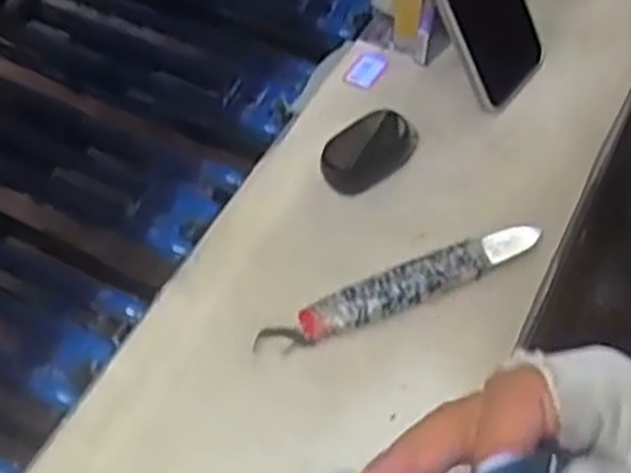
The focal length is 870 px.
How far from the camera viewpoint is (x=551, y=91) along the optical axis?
2.211ft

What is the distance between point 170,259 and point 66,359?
0.106 meters

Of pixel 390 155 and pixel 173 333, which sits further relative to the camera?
pixel 390 155

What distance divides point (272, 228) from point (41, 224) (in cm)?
23.4

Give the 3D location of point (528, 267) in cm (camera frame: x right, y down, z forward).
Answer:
(14.0, 2.1, 56.6)

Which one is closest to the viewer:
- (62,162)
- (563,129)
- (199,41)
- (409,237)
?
(409,237)

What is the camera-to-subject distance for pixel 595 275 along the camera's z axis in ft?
4.339

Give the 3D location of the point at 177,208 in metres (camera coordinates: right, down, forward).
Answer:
(-0.110, -0.023, 0.712)

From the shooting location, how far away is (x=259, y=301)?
56.7 cm

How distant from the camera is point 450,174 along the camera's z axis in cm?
61.7

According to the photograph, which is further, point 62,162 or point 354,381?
point 62,162

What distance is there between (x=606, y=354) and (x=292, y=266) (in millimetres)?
294

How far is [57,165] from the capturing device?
73.5 cm

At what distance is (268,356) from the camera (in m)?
0.551

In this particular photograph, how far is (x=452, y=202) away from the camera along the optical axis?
606 millimetres

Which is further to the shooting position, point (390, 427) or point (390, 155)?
point (390, 155)

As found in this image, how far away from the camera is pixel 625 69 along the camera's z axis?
69.3cm

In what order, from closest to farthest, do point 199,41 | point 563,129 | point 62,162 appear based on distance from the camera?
point 563,129 < point 62,162 < point 199,41

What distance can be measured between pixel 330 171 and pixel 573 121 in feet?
0.668

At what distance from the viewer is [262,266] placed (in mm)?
579

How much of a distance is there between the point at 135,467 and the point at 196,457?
35mm

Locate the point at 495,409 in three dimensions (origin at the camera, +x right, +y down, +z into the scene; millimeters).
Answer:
(62, 59, 295)

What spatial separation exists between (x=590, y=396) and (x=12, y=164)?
1.852 ft
